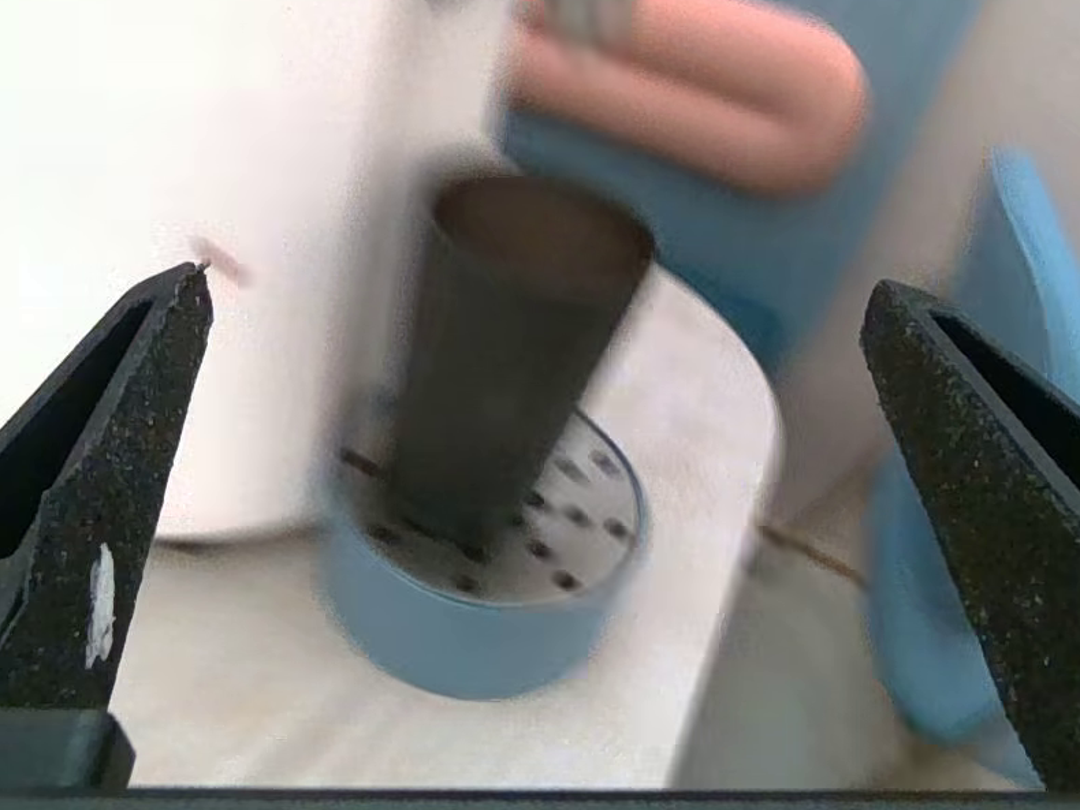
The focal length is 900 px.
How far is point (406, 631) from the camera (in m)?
0.320
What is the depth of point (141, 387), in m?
0.109
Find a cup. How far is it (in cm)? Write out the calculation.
Location: (539, 252)
Edges: (400, 512), (565, 182)
Apparent size = √((565 - 400)² + (512 - 182)²) = 369 px
Actual size ≈ 13.6 cm
Depth = focal length · actual size / apparent size = 900 · 13.6 / 369 = 33.2 cm
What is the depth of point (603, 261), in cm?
31.7
